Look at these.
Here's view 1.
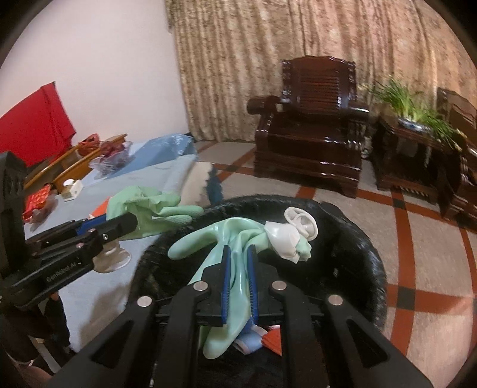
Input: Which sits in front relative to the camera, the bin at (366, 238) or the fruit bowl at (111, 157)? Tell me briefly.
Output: The bin is in front.
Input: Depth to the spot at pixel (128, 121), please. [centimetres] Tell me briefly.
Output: 170 cm.
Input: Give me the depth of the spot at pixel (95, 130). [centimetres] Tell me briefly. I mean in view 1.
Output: It's about 137 cm away.
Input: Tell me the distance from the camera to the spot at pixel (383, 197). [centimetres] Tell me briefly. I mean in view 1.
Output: That's 102 cm.
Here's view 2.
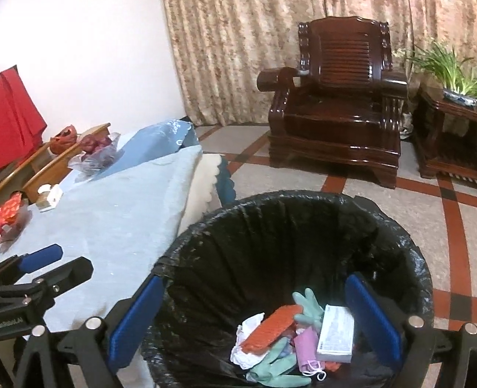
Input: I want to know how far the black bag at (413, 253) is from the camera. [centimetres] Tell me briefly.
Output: Roughly 20 cm.
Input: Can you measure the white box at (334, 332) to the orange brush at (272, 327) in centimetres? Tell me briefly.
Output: 11 cm or so.
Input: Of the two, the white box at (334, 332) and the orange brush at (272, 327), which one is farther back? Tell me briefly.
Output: The orange brush.
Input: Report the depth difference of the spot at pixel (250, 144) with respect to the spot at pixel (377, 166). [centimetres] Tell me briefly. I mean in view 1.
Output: 100 cm more distance.
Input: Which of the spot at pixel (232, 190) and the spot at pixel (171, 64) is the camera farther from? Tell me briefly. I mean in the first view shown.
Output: I think the spot at pixel (171, 64).
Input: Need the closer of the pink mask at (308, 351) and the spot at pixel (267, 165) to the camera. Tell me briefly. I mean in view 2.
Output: The pink mask at (308, 351) is closer.
